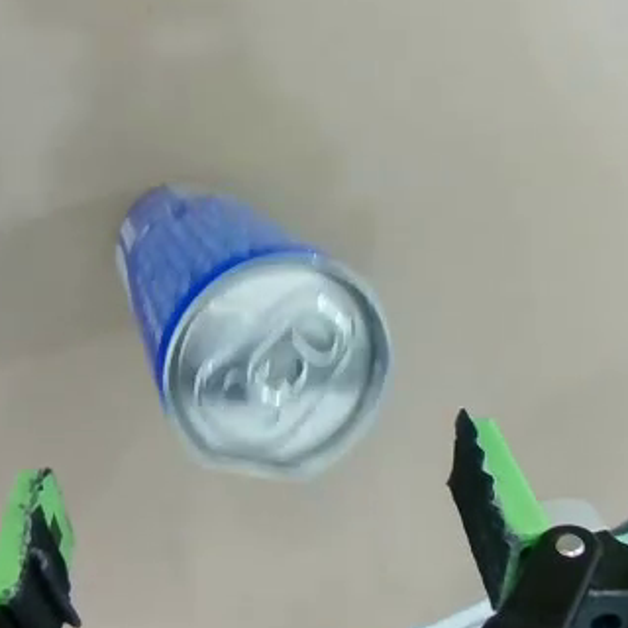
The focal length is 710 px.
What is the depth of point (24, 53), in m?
0.249
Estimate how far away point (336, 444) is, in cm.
16.5
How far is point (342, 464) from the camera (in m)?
0.322
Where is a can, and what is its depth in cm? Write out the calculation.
Location: (267, 342)
Edge pixels: (149, 358), (366, 287)
Apparent span = √((366 − 149)² + (358 − 287)²) = 228 px
Physical span ≈ 5.1 cm
Depth = focal length × physical span / apparent span = 710 × 5.1 / 228 = 15.9 cm
